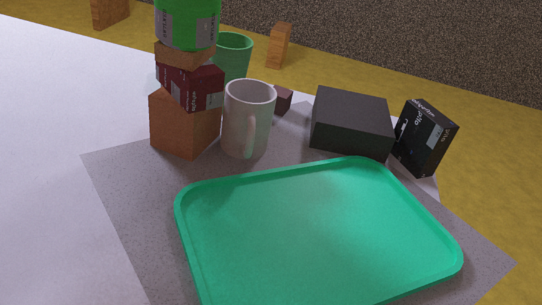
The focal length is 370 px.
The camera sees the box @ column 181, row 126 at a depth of 0.46 m.
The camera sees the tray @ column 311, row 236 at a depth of 0.42 m.
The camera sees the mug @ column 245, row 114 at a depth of 0.47 m.
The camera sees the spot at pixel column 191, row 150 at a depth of 0.48 m.
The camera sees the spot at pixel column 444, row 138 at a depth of 0.50 m.
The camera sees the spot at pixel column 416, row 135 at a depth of 0.53 m.
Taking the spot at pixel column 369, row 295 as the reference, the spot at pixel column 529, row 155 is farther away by 2.06 m.
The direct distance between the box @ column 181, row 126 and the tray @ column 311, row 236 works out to 0.21 m.
